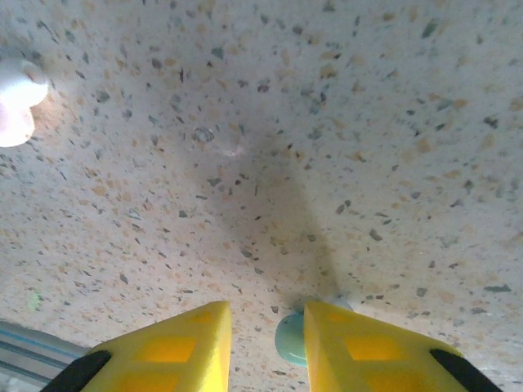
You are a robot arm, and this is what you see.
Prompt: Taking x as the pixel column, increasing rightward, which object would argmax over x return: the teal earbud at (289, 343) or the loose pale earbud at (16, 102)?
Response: The teal earbud

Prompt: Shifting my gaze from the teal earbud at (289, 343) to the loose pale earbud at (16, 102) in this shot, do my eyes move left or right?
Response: Left

